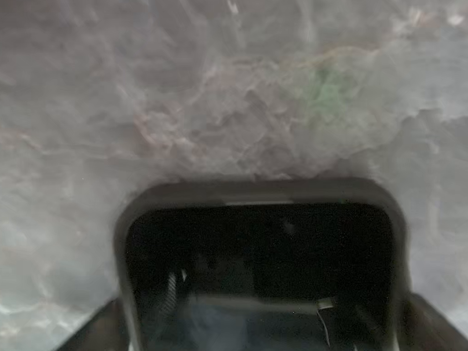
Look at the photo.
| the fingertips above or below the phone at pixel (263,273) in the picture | Below. |
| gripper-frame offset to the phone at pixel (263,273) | Left 0.000 m, then up 0.018 m, then back 0.000 m. |
